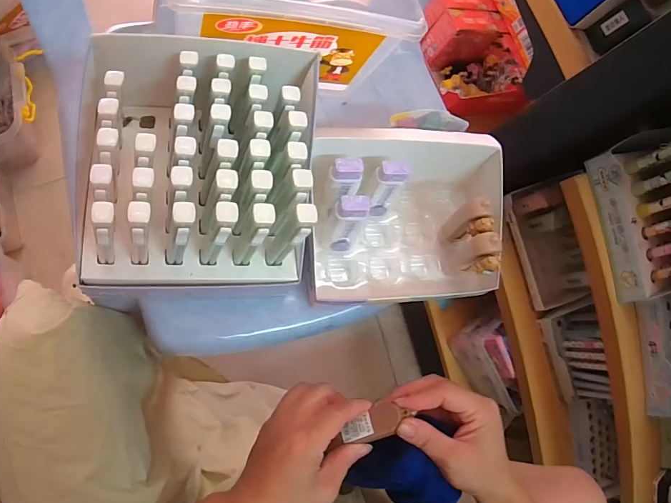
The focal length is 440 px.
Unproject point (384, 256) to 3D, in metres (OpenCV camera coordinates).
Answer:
(0.042, 0.004, 0.376)

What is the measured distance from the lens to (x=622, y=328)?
0.407 m

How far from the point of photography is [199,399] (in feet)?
2.118

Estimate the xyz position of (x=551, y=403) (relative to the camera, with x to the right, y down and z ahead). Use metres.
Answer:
(0.330, 0.230, 0.581)

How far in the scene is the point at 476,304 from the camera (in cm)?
74.9

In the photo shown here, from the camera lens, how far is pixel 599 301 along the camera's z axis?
16.24 inches

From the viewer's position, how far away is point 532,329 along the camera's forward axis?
1.896 ft

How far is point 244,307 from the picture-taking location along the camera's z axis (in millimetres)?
341

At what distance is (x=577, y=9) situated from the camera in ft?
1.123

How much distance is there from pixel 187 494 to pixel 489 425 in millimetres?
264

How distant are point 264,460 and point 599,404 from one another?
0.548 meters

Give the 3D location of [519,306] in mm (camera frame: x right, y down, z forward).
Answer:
(259, 78, 577)

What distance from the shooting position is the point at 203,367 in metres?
0.703

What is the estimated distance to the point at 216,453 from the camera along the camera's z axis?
42.3 cm
